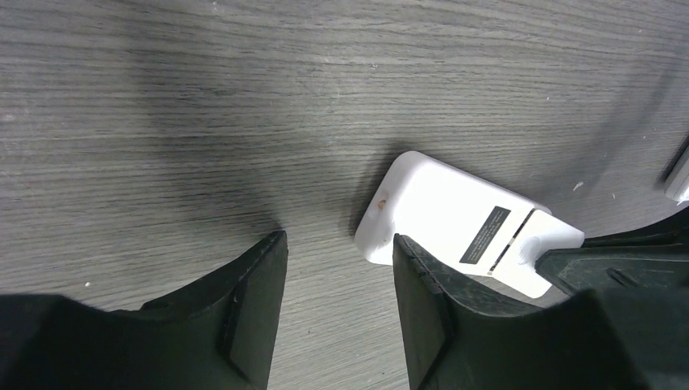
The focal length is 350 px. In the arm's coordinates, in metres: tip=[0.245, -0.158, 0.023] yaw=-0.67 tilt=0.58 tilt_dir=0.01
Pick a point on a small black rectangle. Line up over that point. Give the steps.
Small black rectangle: at (494, 223)
Where the gripper would land: (325, 224)
Error right in the picture ≈ 0.091 m
Error up in the picture ≈ -0.016 m
Picture right, in the arm's axes = (cos(yaw), sin(yaw)) = (cos(-0.67), sin(-0.67)) = (0.784, -0.621)
Picture up, in the arm's axes = (-sin(yaw), cos(yaw)) = (0.621, 0.784)
Move = error right · picture right + error up · picture up = 0.091 · (0.784, -0.621) + (-0.016) · (0.621, 0.784) = (0.061, -0.069) m
Goal = tip + move = (0.245, -0.158) + (0.061, -0.069) = (0.306, -0.227) m
Length of the move = √(0.061² + (-0.069)²) = 0.092 m
Lined up before moving (within 0.02 m)? 0.092 ≥ 0.02, so no
